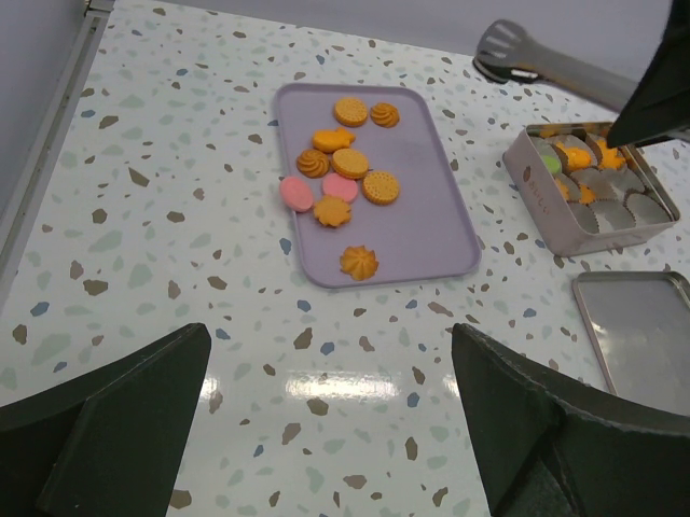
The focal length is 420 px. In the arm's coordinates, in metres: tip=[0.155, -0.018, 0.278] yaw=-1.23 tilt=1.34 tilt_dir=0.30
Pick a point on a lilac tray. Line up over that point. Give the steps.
Lilac tray: at (423, 237)
Spot straight below the gripper: (281, 427)
Offset right in the picture ≈ 0.154 m
Offset up in the picture ≈ 0.222 m
Picture right, in the arm's axes = (cos(yaw), sin(yaw)) = (cos(-1.23), sin(-1.23)) = (0.334, -0.942)
Picture up, in the arm's axes = (-sin(yaw), cos(yaw)) = (0.942, 0.334)
Move = offset right * picture right + offset up * picture up = 0.154 * (0.334, -0.942) + 0.222 * (0.942, 0.334) = (0.261, -0.071) m
Goal = tip + move = (0.155, -0.018) + (0.261, -0.071) = (0.416, -0.089) m
Length of the move = sqrt(0.261^2 + (-0.071)^2) = 0.270 m
Lined up to begin with (within 0.02 m)? 0.270 >= 0.02, so no
